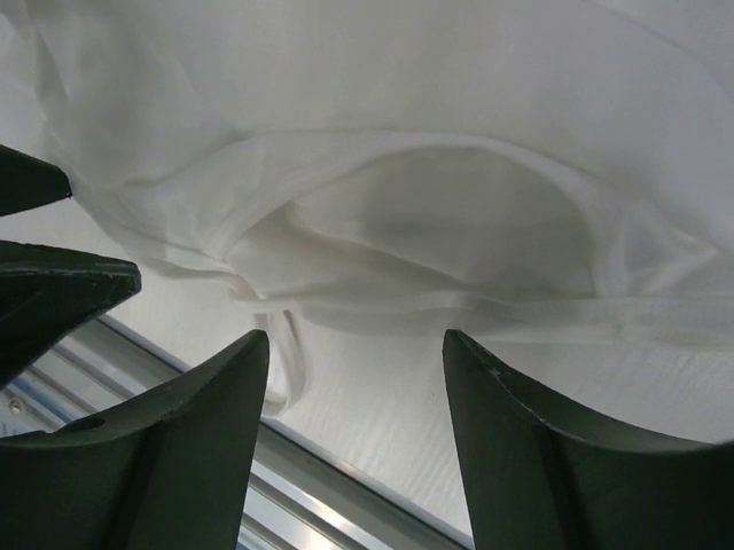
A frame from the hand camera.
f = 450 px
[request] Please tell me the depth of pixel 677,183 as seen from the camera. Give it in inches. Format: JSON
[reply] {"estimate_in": 4.9}
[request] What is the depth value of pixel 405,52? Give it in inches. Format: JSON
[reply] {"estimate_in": 5.6}
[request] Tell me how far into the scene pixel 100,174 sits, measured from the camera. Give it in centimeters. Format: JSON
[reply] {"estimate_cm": 21.1}
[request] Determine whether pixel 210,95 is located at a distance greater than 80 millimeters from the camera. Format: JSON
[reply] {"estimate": true}
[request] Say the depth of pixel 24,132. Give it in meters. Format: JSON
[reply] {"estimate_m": 0.223}
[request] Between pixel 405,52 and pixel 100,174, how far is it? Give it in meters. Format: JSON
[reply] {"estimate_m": 0.156}
